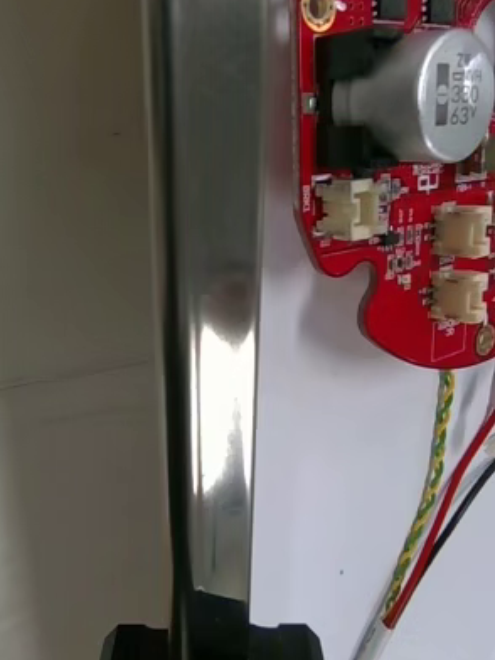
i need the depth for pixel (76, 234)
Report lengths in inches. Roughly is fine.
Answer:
Relative to the camera, pixel (76, 234) sits at a depth of 4 inches.
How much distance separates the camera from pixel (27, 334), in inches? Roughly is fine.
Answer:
Looking through the camera, pixel (27, 334) is about 4 inches away.
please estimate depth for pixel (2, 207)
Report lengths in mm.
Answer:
The range from the camera to pixel (2, 207) is 102 millimeters.
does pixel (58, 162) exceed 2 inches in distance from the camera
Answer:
yes
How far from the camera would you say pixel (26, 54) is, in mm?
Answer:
The estimated depth of pixel (26, 54) from the camera is 96 millimeters.
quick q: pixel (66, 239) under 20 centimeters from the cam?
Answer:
yes
